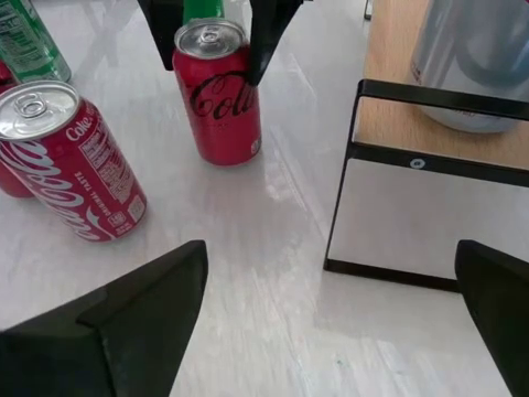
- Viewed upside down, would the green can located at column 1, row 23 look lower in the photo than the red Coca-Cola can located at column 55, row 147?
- Yes
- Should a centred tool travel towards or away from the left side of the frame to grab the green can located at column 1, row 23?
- Towards
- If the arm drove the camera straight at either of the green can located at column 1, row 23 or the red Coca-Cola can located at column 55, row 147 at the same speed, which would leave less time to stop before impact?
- The red Coca-Cola can
